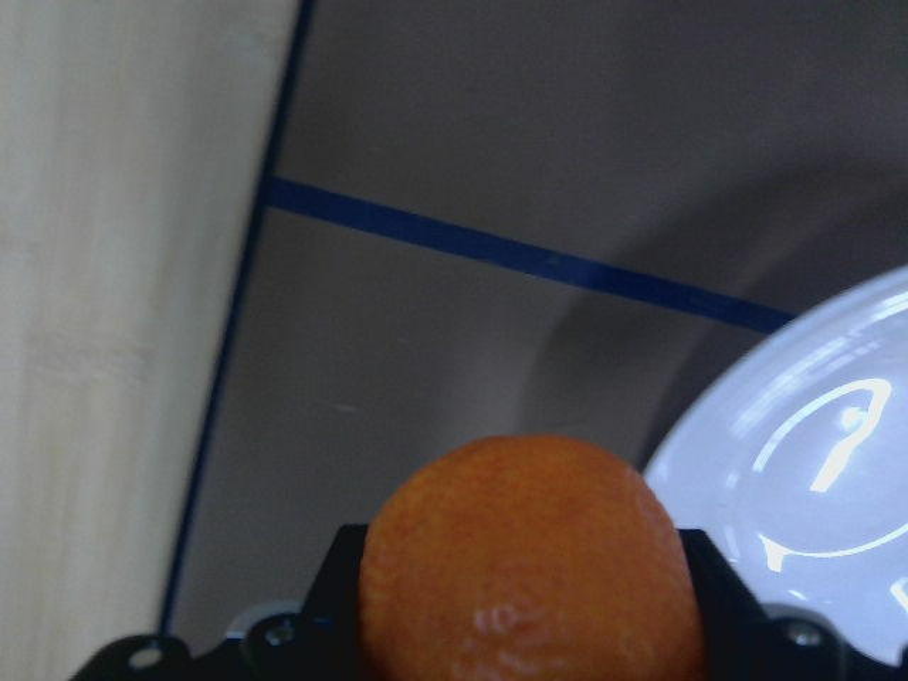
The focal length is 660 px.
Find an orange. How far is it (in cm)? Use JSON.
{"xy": [525, 559], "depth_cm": 10.3}
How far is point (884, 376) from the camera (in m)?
0.244
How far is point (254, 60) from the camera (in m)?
0.191
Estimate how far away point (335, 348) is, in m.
0.236
